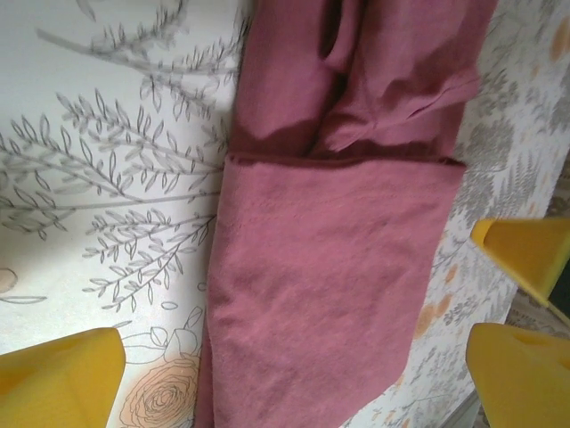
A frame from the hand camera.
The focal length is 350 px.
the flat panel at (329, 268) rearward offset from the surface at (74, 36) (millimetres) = 81
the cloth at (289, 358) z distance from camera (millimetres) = 172
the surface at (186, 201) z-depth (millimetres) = 131
